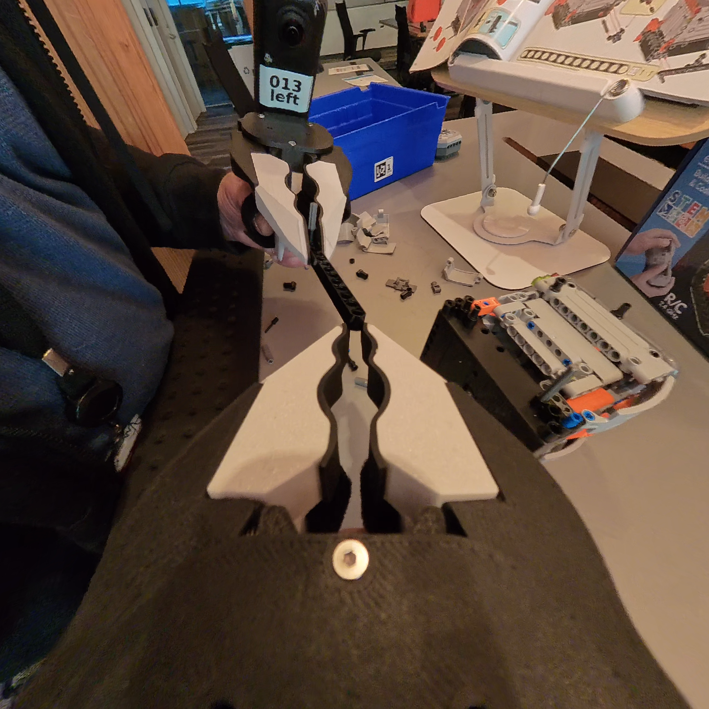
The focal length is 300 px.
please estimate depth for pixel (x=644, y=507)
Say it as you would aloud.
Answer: twenty-one centimetres
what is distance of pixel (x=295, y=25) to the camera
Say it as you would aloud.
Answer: nineteen centimetres
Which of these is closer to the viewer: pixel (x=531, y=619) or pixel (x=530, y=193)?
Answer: pixel (x=531, y=619)
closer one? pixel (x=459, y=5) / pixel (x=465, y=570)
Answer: pixel (x=465, y=570)
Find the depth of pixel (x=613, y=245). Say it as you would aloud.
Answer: thirty-nine centimetres
